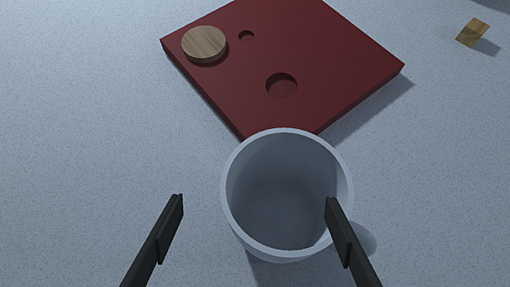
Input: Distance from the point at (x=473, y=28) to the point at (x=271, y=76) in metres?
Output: 0.23
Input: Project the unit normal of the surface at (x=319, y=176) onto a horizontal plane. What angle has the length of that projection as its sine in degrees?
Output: 88
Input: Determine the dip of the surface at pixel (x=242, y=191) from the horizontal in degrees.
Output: 84
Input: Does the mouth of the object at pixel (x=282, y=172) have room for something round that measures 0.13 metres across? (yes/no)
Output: no
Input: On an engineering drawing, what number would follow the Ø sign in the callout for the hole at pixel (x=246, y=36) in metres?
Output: 0.02
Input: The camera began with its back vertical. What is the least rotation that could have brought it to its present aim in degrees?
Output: 64
